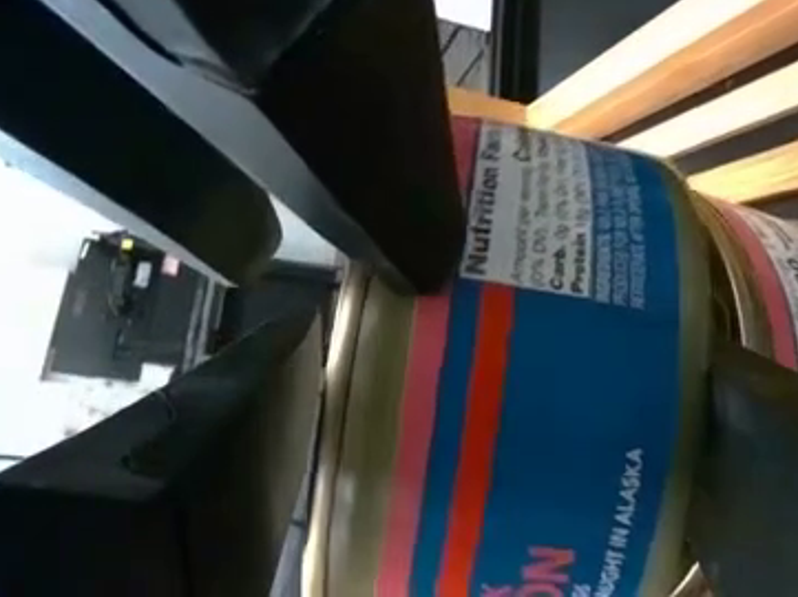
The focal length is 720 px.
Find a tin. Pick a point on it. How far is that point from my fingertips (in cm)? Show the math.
Where the fingertips would meet: at (486, 331), depth ≈ 11.0 cm
Tin: at (518, 385), depth ≈ 8.1 cm
Ahead = object depth - fingertip depth = 8.1 - 11.0 = -2.9 cm
Right of the fingertips ≈ 0.1 cm
Down from the fingertips ≈ 0.1 cm
Total distance = √(ahead² + right² + down²) = √((-2.9)² + 0.1² + 0.1²) = 2.9 cm
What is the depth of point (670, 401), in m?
0.084
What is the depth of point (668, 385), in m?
0.084
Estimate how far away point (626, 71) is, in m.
0.284
